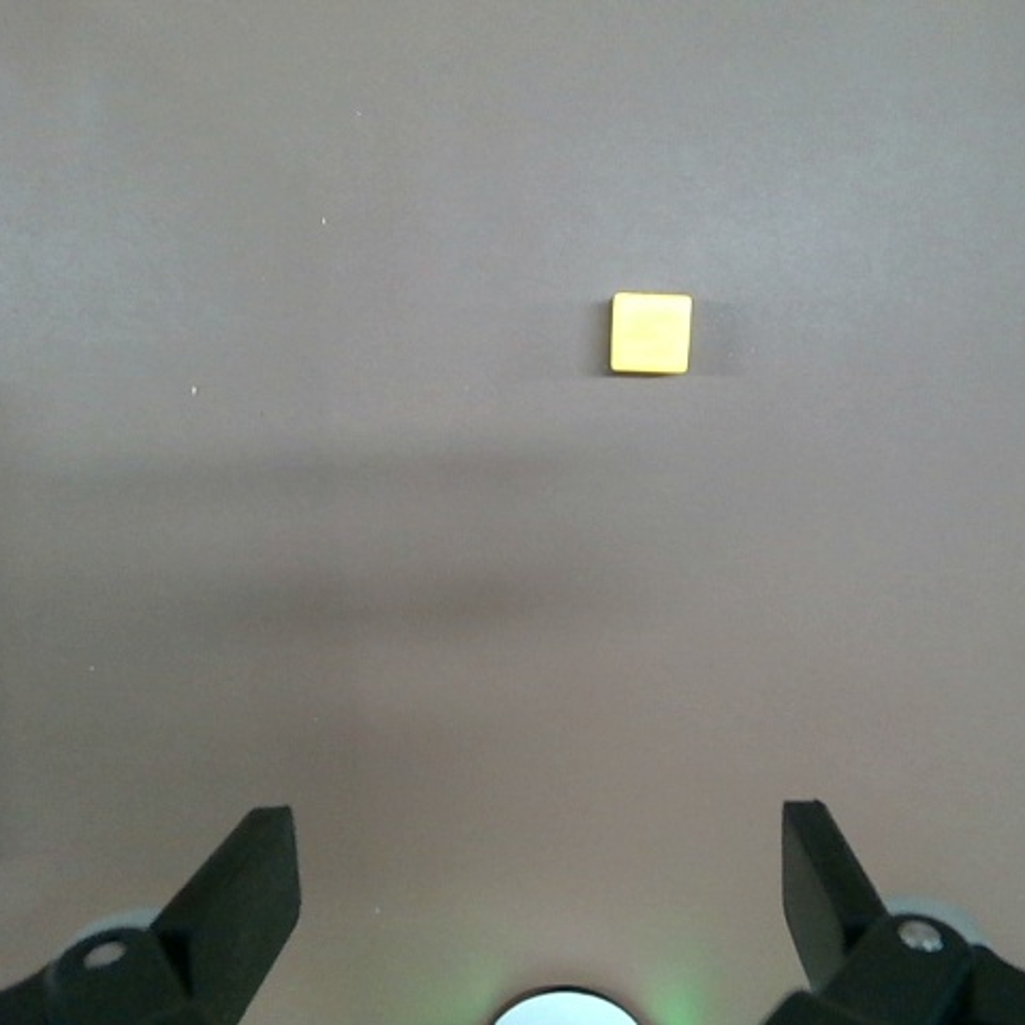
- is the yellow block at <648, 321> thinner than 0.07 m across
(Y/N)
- Y
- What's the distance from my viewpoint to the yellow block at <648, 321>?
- About 0.542 m
